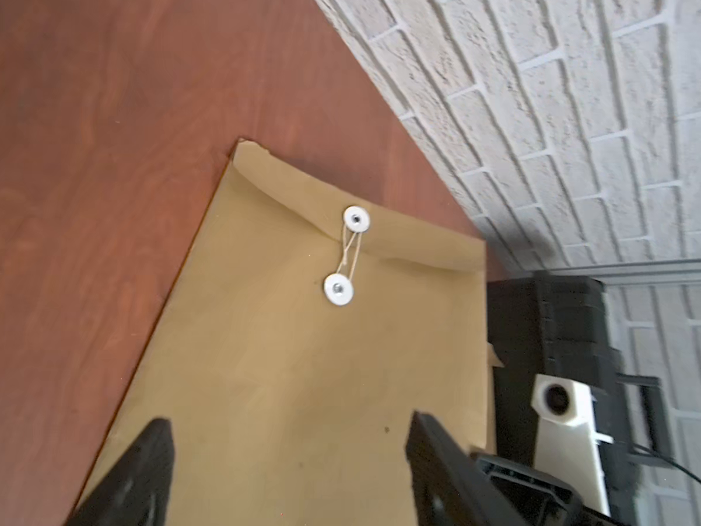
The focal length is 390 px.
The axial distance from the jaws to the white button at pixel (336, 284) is 19cm.
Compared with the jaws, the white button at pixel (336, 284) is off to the right.
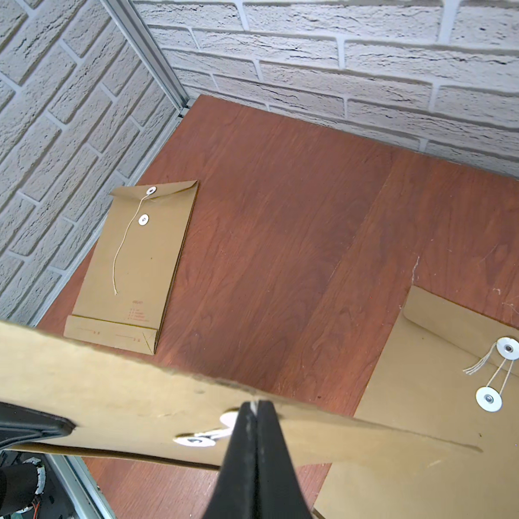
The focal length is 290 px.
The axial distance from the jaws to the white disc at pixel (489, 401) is 17cm.
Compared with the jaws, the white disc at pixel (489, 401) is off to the right.
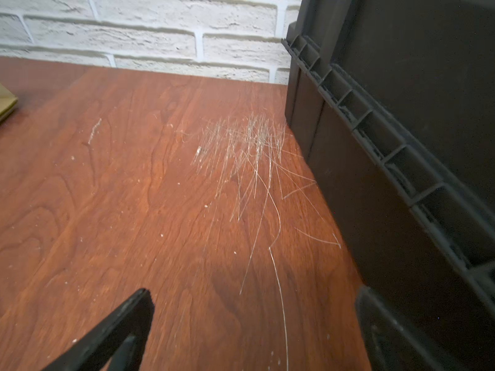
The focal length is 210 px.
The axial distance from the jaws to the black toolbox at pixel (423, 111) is 4cm.
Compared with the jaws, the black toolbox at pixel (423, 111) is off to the right.
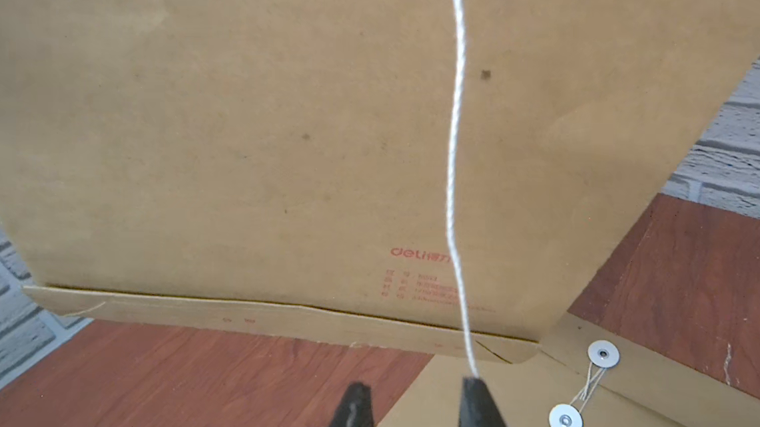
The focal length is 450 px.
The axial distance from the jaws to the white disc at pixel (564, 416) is 16cm.
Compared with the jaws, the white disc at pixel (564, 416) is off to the right.
